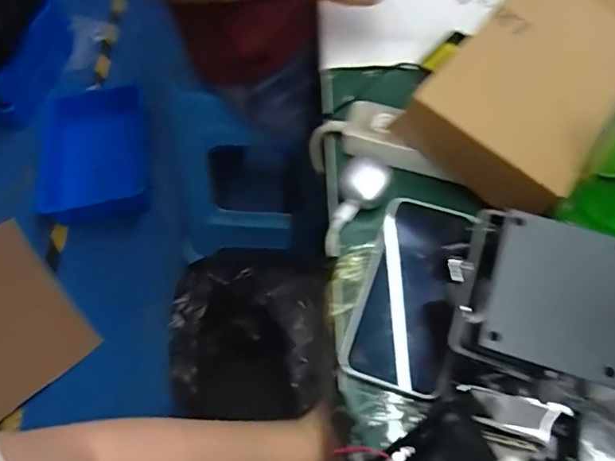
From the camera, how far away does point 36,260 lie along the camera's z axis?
3.925ft

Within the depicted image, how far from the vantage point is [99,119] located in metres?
1.363

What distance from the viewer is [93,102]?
1.379m

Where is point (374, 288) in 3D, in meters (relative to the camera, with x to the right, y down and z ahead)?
(0.054, 0.047, 0.399)

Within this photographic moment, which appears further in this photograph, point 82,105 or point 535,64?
point 82,105

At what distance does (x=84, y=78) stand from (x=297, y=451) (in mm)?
1356

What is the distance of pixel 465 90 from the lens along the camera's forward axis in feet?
1.328

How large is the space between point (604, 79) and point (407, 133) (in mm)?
185

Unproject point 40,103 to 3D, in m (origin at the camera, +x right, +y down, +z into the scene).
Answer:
(-0.721, -0.343, 1.369)

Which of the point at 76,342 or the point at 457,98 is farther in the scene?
the point at 76,342

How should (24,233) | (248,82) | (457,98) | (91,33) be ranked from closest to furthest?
(457,98) → (248,82) → (24,233) → (91,33)

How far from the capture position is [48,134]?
137.5 cm

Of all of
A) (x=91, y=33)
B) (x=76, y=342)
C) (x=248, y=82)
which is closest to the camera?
(x=248, y=82)

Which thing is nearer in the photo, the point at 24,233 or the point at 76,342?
the point at 76,342

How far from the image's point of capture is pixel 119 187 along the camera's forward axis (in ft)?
4.065

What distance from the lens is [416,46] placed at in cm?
52.7

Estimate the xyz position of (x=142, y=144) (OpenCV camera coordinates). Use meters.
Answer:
(-0.397, -0.208, 1.209)

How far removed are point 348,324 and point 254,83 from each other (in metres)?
0.423

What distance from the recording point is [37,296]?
117.3 cm

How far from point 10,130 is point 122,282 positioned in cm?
55.3

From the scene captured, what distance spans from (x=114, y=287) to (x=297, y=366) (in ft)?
2.445

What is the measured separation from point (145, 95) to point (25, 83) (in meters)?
0.343

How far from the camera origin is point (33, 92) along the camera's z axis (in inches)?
53.21
